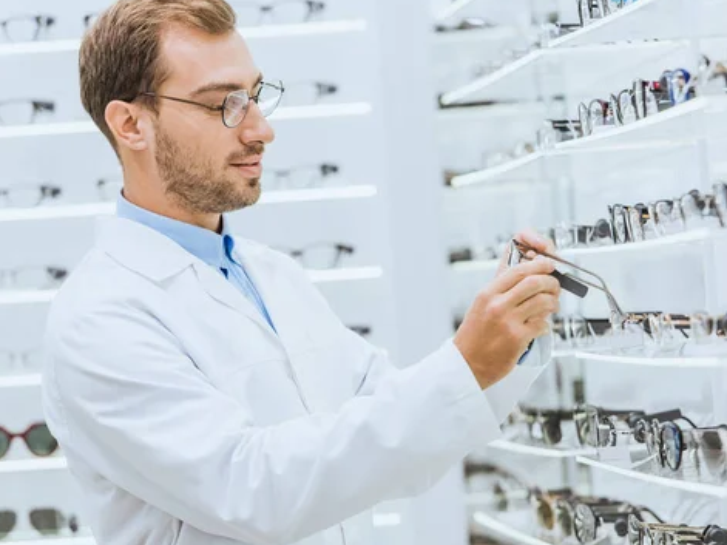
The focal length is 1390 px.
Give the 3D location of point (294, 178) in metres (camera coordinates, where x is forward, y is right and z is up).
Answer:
(6.24, -0.31, 0.42)

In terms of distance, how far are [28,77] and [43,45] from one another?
1.03 ft

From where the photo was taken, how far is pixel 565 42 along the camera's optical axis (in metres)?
4.14

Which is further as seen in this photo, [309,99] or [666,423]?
[309,99]

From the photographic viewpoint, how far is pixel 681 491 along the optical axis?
12.2 feet

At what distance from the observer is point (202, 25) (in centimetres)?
255

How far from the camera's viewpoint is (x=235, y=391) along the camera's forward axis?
2407mm

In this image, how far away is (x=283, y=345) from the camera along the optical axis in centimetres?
253

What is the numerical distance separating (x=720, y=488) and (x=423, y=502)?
289 cm

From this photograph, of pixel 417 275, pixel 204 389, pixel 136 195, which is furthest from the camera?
pixel 417 275

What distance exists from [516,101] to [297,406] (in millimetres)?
2786

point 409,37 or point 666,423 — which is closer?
point 666,423

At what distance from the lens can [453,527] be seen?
18.9ft

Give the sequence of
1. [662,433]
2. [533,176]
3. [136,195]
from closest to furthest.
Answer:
[136,195] < [662,433] < [533,176]

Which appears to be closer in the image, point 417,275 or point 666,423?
point 666,423

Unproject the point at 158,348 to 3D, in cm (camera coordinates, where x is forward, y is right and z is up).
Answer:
(228, -34, -12)

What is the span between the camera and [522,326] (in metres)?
2.05

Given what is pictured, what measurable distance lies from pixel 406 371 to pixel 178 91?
29.2 inches

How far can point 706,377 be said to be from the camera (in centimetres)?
342

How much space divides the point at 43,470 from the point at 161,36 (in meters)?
4.34

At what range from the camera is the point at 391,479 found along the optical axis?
6.88 feet

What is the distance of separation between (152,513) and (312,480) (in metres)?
0.39

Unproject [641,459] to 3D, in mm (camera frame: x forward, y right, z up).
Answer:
(3560, 713, -479)
